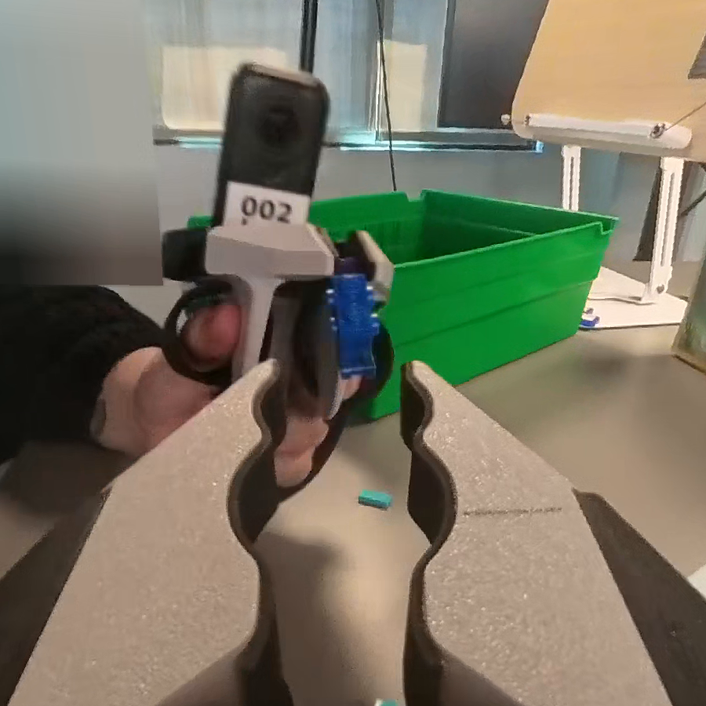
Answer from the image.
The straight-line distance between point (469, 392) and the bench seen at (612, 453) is 110 millimetres.
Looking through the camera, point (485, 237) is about 623 millimetres away.
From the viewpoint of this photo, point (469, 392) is 454 millimetres away.
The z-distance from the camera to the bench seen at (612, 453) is 378 millimetres.
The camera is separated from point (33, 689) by 63 millimetres.
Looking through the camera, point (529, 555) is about 81 millimetres away.
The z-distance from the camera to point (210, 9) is 2693 millimetres.
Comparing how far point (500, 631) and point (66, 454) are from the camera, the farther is point (66, 454).
